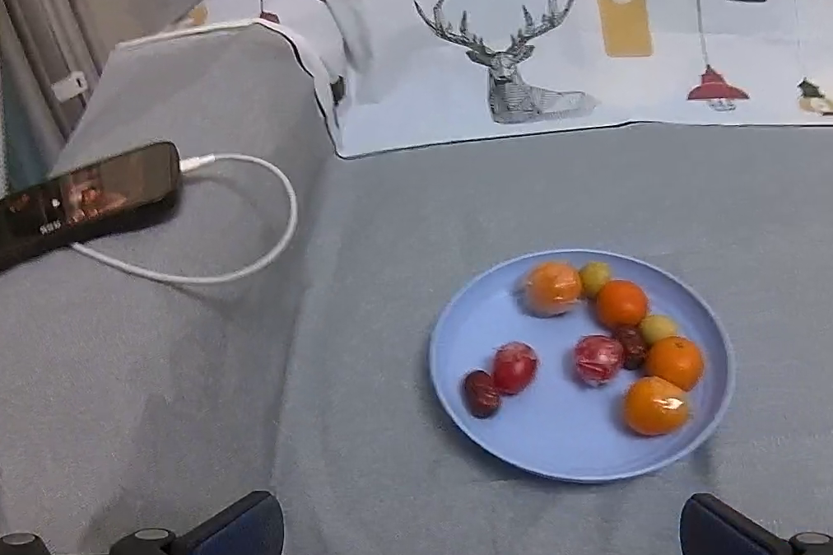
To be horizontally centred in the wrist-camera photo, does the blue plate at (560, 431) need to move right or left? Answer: left
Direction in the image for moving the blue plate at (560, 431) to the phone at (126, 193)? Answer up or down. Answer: up
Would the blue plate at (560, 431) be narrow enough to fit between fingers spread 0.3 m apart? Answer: Yes.
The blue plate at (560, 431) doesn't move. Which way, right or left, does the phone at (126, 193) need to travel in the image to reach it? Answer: right
